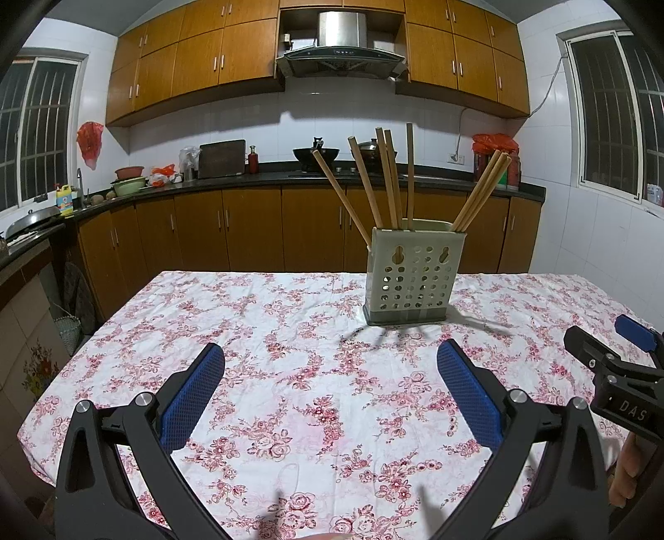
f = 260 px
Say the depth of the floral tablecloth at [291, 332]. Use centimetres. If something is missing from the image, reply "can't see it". 35.1 cm.
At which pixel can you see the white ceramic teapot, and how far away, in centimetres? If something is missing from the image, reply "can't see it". can't see it
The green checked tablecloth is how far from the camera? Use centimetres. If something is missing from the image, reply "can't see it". can't see it
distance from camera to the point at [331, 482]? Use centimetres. 15.6 cm.
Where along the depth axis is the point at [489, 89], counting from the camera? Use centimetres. 131.8 cm.
